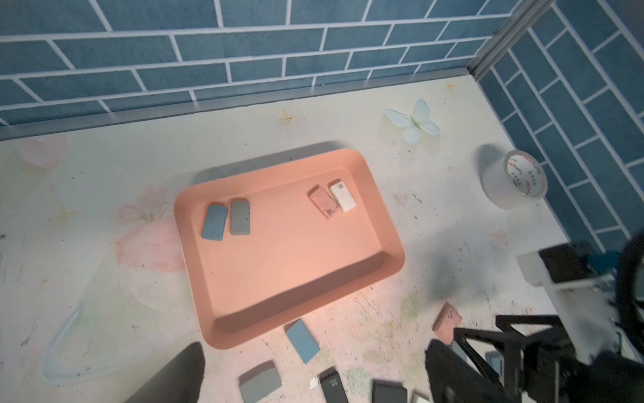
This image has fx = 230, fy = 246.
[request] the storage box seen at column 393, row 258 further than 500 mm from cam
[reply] no
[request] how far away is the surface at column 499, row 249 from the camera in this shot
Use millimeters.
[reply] about 398 mm
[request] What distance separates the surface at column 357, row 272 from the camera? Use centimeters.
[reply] about 33.4 cm
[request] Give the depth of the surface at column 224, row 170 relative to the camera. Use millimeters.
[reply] about 340 mm
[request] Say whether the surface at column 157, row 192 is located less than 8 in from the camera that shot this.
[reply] no
